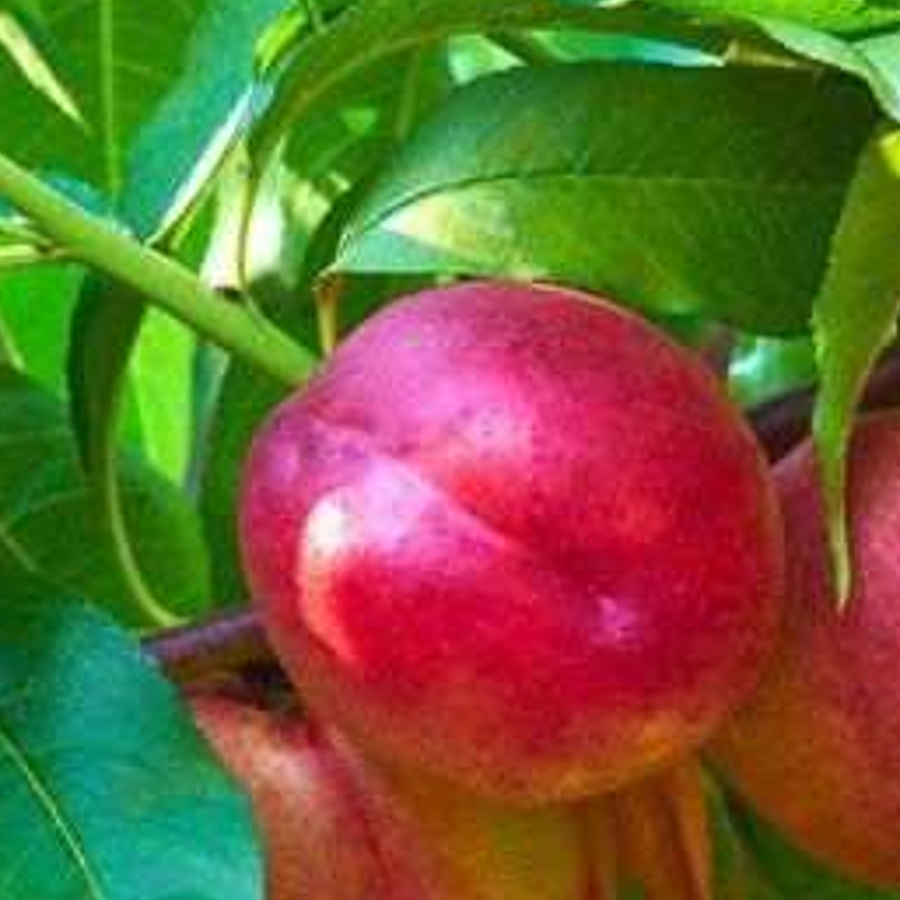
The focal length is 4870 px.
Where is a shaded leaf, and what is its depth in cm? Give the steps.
Location: (625, 183)
Opposite edges: (365, 197), (842, 183)
Size in pixels = sqrt((842 - 365)**2 + (197 - 183)**2) = 477 px
Actual size ~ 6.2 cm
Depth = focal length * actual size / size in pixels = 4870 * 6.2 / 477 = 63.3 cm
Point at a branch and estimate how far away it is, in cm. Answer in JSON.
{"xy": [775, 435], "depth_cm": 66.8}
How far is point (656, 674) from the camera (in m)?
0.607
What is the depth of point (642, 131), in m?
0.635
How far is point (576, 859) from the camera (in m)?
0.665
